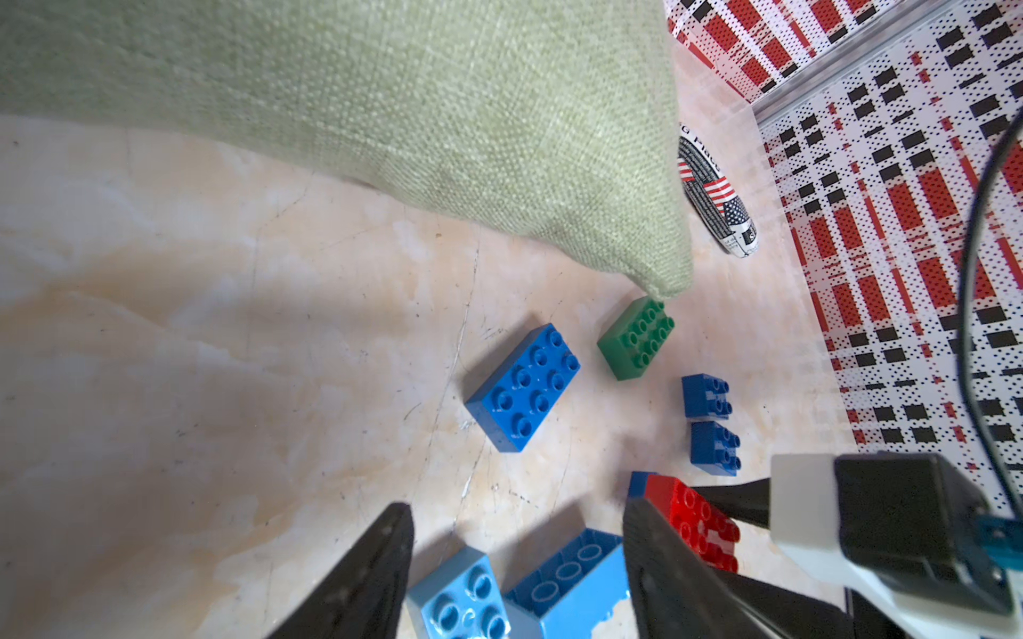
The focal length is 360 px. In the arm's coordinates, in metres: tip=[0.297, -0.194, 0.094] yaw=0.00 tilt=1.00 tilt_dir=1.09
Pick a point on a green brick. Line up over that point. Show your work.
Green brick: pixel (634, 338)
Spot straight below the gripper: (406, 498)
Error right in the image ≈ 0.142 m
Error up in the image ≈ 0.089 m
Image right, in the arm's axes = (cos(yaw), sin(yaw)) = (cos(0.00), sin(0.00)) = (1.000, 0.000)
Image up, in the arm's axes = (-sin(yaw), cos(yaw)) = (0.000, 1.000)
Move = error right × image right + error up × image up = 0.142 × (1.000, 0.000) + 0.089 × (0.000, 1.000) = (0.142, 0.089) m
Target = tip + move = (0.297, -0.194) + (0.142, 0.089) = (0.439, -0.105) m
Length of the move = √(0.142² + 0.089²) = 0.168 m
Lined up before the move (within 0.02 m)? 0.168 ≥ 0.02, so no
